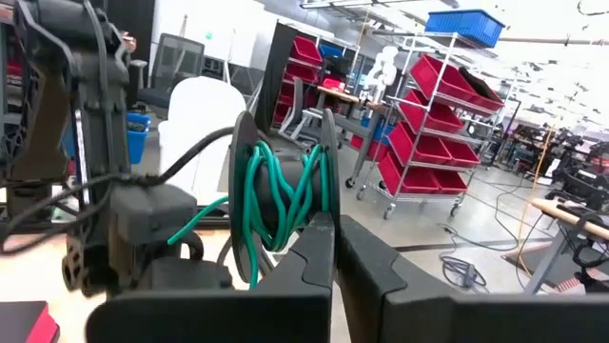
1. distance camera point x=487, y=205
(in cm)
427.7
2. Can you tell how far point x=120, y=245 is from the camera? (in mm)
239
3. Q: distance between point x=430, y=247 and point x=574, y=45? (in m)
3.837
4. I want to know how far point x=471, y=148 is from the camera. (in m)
3.396
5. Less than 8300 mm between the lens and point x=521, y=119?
yes
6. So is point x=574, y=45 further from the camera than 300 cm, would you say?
yes
